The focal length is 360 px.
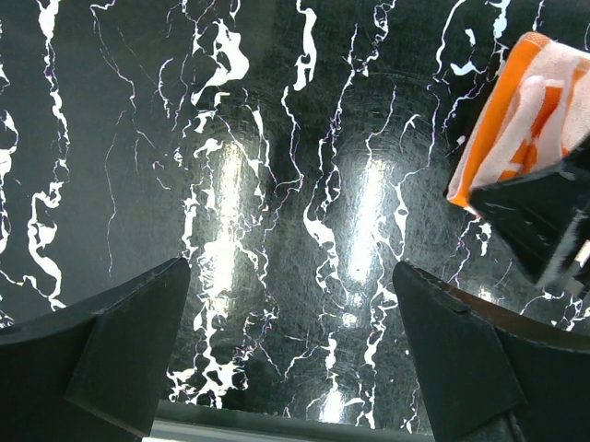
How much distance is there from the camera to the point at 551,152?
0.224m

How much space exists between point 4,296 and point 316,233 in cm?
26.5

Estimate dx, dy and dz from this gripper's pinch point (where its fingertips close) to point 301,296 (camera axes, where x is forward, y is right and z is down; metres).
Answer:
(0.141, 0.006, 0.039)

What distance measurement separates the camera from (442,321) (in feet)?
0.341

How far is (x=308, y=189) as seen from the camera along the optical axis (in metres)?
0.268

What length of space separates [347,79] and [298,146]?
5.7 cm

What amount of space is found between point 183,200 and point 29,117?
126 millimetres

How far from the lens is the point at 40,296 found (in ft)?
0.968

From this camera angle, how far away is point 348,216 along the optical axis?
0.894 ft

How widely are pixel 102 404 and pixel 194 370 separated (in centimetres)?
24.4

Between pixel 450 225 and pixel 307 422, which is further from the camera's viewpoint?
pixel 307 422

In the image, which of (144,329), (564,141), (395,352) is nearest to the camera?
(144,329)

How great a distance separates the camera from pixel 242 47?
24.5 cm

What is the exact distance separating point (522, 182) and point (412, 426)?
0.785 feet

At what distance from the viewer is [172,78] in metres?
0.251

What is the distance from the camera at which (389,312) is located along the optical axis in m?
0.291

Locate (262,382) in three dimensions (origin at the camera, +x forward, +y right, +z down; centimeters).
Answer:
(31.1, -3.0, 13.8)

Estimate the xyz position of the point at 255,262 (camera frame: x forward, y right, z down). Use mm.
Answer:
(283, -32, 30)

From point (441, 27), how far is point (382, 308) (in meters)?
0.210

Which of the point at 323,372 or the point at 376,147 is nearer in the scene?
the point at 376,147

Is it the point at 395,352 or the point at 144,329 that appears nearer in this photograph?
the point at 144,329

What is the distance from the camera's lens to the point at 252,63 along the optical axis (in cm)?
24.7

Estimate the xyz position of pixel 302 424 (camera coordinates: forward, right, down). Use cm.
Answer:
(32.1, 0.6, 18.1)

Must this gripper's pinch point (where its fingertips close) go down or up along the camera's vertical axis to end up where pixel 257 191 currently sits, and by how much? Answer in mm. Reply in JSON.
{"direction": "up", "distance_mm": 44}

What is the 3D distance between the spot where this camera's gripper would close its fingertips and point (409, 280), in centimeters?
4.7

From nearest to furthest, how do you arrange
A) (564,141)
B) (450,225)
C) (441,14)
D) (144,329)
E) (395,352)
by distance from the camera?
(144,329) < (564,141) < (441,14) < (450,225) < (395,352)

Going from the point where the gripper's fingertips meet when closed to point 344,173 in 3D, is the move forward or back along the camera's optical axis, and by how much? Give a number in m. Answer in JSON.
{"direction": "forward", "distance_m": 0.115}
